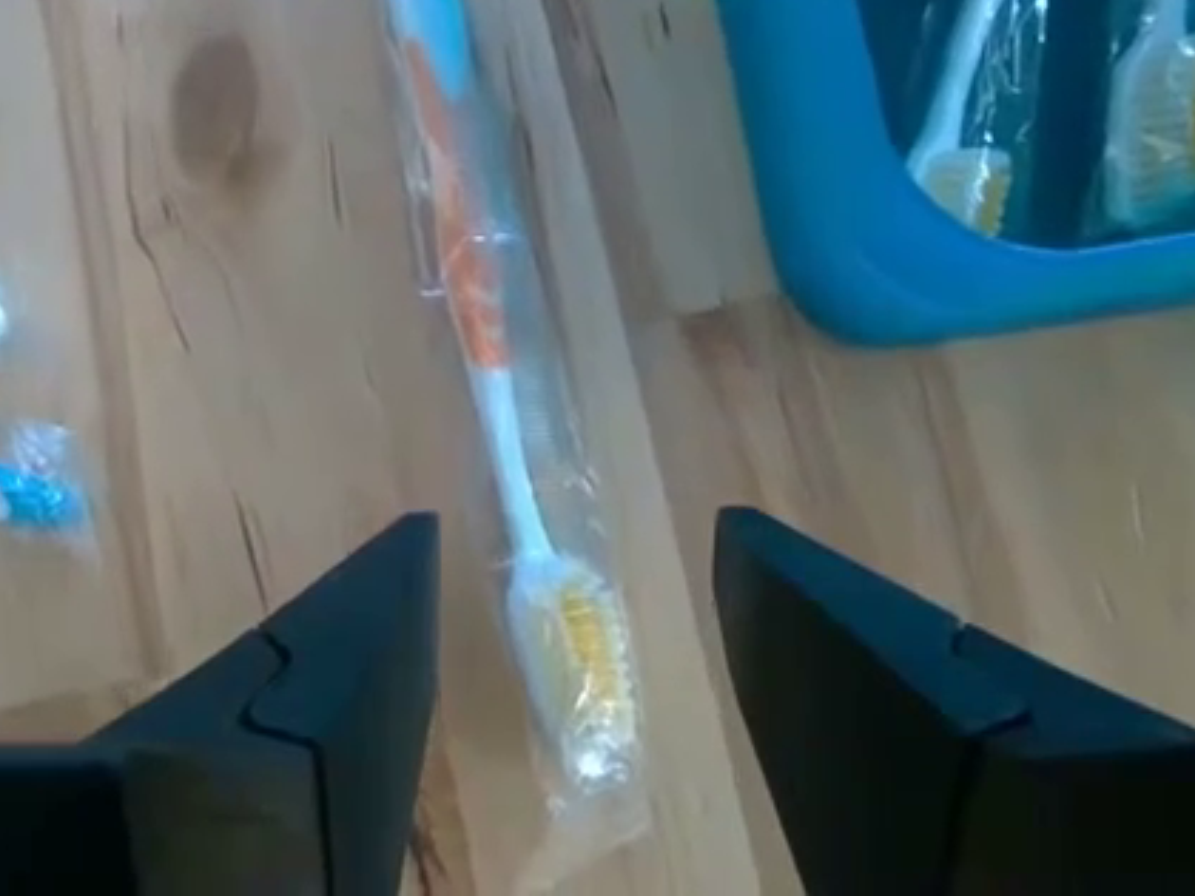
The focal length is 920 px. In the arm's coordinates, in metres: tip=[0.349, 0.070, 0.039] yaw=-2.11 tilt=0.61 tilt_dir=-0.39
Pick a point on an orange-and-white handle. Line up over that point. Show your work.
Orange-and-white handle: at (493, 385)
Going straight down, the gripper lands at: (596, 558)
Error right in the picture ≈ -0.017 m
Error up in the picture ≈ 0.028 m
Picture right, in the arm's axes = (cos(yaw), sin(yaw)) = (cos(-2.11), sin(-2.11)) = (-0.513, -0.858)
Picture up, in the arm's axes = (-sin(yaw), cos(yaw)) = (0.858, -0.513)
Move = error right × picture right + error up × picture up = -0.017 × (-0.513, -0.858) + 0.028 × (0.858, -0.513) = (0.033, 0.000) m
Goal = tip + move = (0.349, 0.070) + (0.033, 0.000) = (0.382, 0.070) m
Length of the move = √(0.033² + 0.000²) = 0.033 m
Lined up before moving (within 0.02 m)? 0.033 ≥ 0.02, so no
